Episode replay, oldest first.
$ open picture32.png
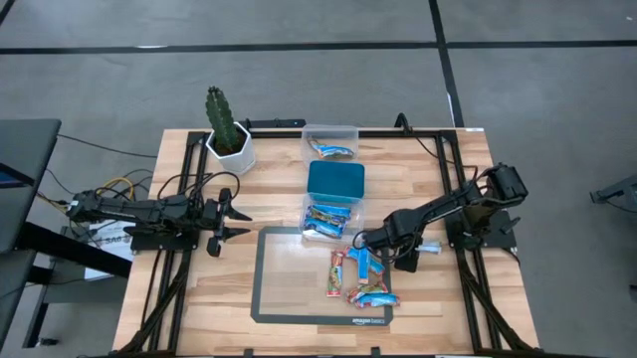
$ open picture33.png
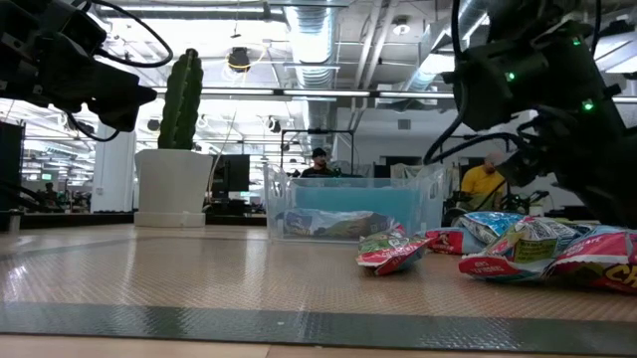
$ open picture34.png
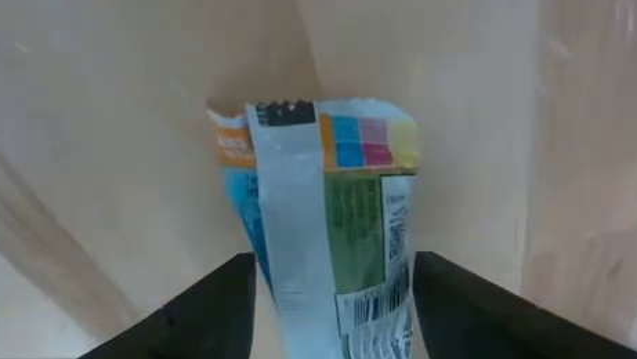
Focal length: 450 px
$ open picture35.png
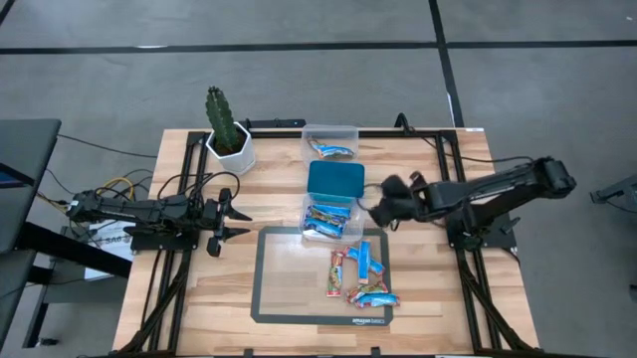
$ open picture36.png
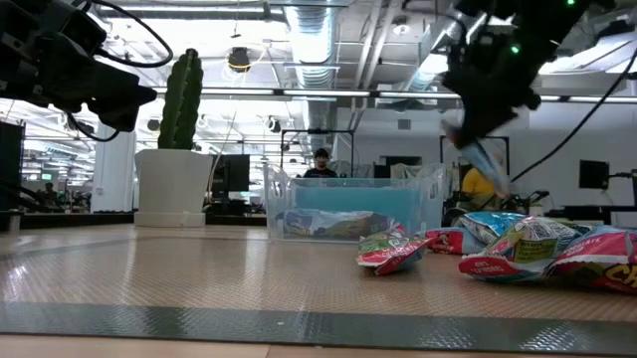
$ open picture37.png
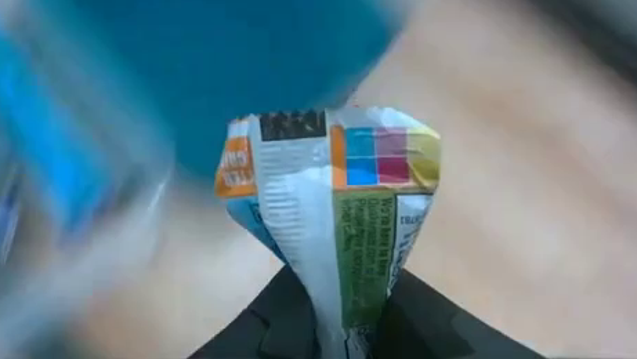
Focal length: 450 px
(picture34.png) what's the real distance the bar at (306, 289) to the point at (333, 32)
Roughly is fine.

About 6 cm, straight-line.

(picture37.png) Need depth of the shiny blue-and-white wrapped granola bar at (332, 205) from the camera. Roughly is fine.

Estimated at 8 cm.

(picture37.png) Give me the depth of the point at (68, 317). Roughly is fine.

That's 20 cm.

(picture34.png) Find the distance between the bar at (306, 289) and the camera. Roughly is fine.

Roughly 11 cm.

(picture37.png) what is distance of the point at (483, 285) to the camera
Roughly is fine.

It's 26 cm away.

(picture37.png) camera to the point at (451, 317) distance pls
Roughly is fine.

The point at (451, 317) sits about 7 cm away.

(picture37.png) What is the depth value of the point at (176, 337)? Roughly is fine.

The point at (176, 337) sits about 21 cm away.

